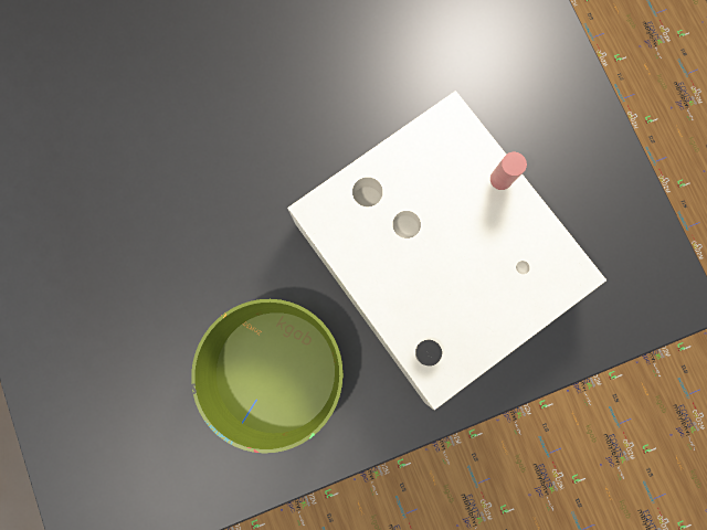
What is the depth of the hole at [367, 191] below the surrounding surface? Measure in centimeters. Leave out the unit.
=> 3.0
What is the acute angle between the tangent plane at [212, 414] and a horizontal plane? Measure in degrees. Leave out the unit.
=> 85
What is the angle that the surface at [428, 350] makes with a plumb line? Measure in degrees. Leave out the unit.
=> 90
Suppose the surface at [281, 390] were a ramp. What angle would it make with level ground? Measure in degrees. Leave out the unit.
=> 0
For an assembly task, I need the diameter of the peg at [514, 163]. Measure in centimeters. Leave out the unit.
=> 1.9
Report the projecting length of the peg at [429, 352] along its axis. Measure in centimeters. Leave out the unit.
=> 0.8
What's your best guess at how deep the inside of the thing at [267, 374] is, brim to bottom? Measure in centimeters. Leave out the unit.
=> 5.0
